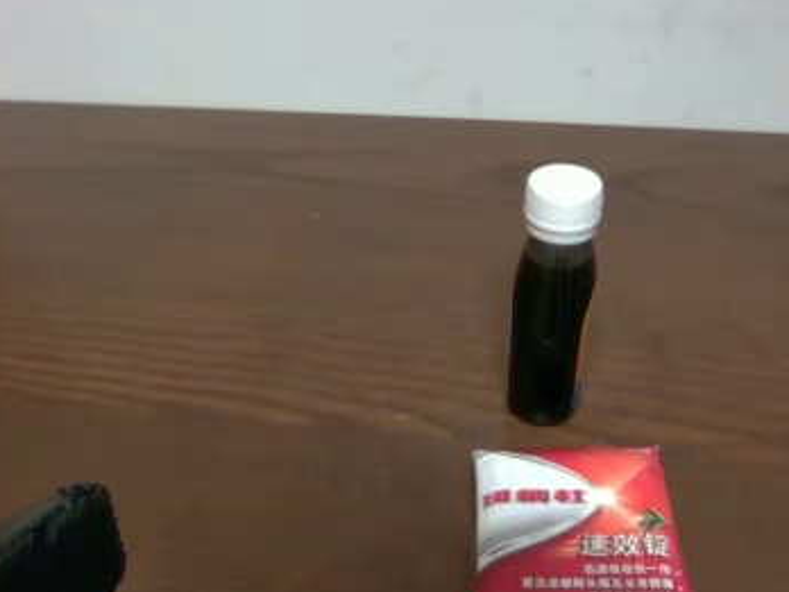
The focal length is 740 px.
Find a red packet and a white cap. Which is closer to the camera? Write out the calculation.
Red packet: pixel (586, 590), depth ≈ 22.4 cm
White cap: pixel (565, 187), depth ≈ 28.1 cm
Compare the depths: 22.4 < 28.1
Closer to the camera: red packet
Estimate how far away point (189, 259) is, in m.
0.447
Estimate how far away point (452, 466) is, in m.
0.314
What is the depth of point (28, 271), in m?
0.439
